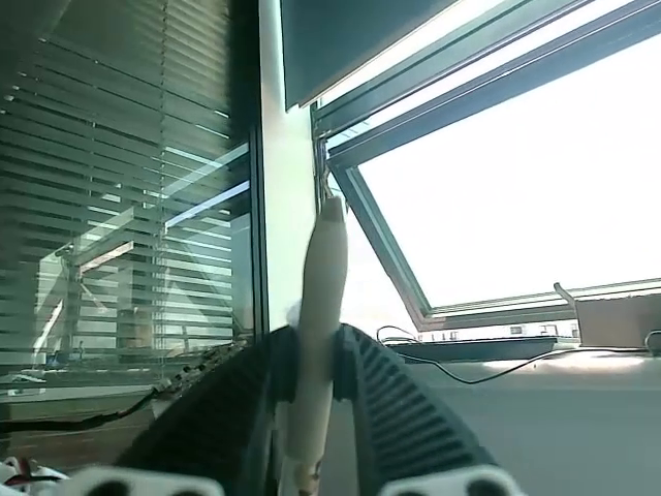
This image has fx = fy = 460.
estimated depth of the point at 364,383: 10.2 centimetres
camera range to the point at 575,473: 47.1 centimetres
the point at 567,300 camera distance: 83.3 centimetres
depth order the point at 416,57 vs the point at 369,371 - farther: The point at 416,57
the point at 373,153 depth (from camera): 98.5 centimetres
